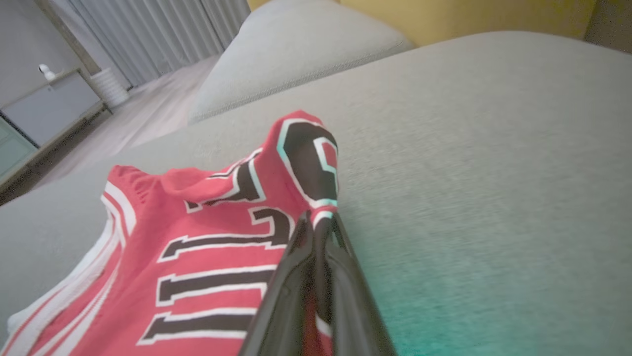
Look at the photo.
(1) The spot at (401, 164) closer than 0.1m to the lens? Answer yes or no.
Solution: no
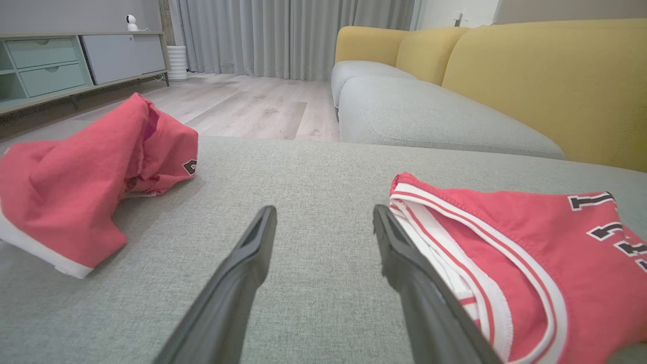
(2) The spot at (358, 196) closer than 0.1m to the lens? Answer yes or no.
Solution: no
